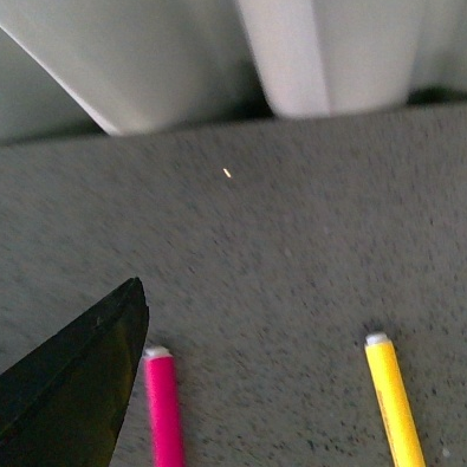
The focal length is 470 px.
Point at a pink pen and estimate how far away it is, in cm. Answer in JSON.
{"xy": [164, 408], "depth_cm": 26.7}
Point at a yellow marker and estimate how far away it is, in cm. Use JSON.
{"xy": [391, 403], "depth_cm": 25.0}
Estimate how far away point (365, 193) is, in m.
0.311
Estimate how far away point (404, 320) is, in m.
0.277
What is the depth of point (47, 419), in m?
0.068
